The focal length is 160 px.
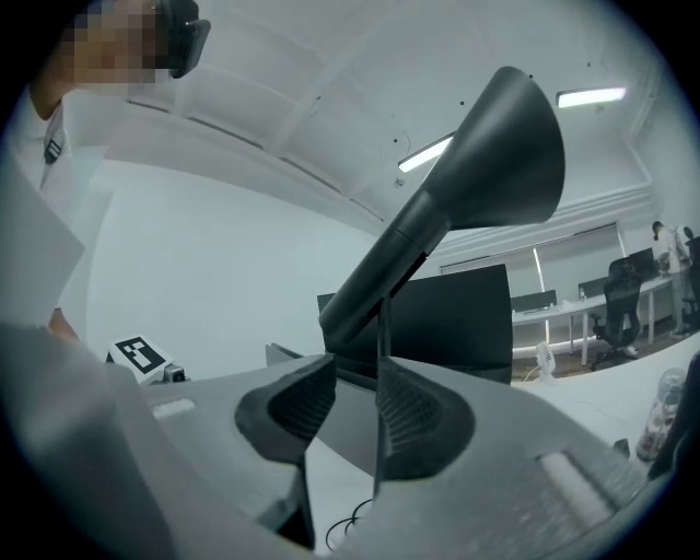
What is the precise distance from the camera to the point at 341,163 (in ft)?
8.192

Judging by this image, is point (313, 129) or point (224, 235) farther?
point (313, 129)

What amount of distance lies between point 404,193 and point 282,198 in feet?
7.747

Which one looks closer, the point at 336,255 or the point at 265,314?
the point at 265,314

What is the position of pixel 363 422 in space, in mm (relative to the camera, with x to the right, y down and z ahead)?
(23, 292, 269)

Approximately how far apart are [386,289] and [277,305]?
1694mm

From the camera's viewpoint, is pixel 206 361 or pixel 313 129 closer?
pixel 206 361

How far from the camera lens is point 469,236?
230.7 centimetres

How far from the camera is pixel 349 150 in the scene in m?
2.244

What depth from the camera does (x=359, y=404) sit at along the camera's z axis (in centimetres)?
27.8

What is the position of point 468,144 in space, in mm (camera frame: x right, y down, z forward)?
(85, -97, 85)

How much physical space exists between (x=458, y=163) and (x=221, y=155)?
106.83 inches

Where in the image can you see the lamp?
(492, 153)

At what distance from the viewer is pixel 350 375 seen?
352 mm

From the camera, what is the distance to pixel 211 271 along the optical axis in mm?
1220

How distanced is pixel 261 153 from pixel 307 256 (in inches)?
69.00

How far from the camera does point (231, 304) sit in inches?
50.85

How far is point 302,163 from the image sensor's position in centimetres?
241.3
